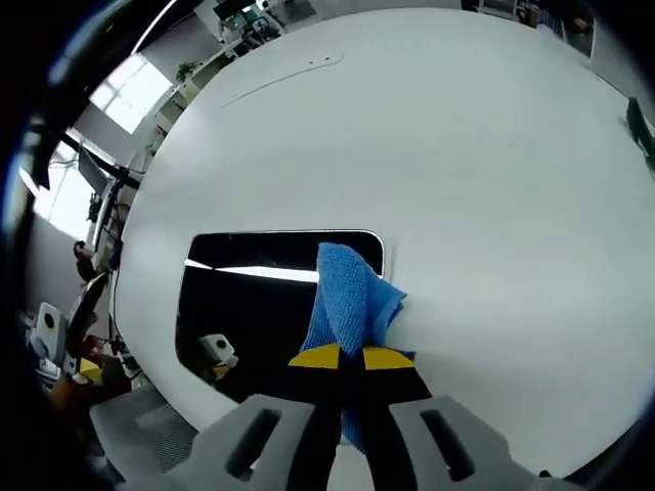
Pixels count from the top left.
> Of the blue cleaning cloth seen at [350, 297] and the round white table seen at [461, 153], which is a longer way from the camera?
the round white table
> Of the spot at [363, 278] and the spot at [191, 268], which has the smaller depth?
the spot at [363, 278]
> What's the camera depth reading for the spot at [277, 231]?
17.6 cm
